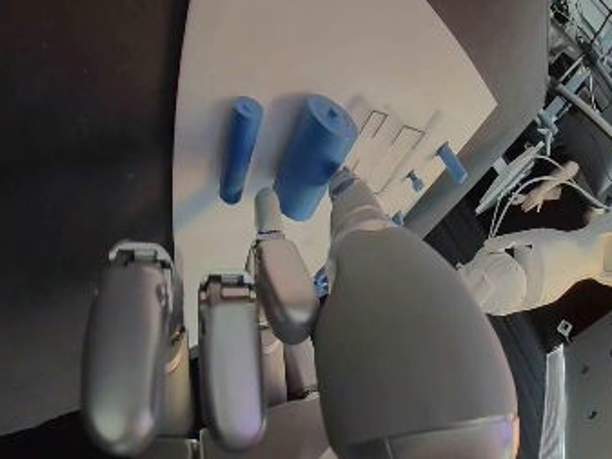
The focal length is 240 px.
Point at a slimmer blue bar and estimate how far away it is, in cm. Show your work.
Location: (242, 146)
Endpoints: (230, 204), (250, 99)
Size in pixels = sqrt((250 - 230)**2 + (204 - 99)**2) = 107 px
Real size ~ 4.9 cm
Depth = focal length * real size / size in pixels = 240 * 4.9 / 107 = 11.0 cm
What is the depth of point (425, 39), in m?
0.136
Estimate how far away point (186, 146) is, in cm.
10.5
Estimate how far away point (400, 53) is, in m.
0.137
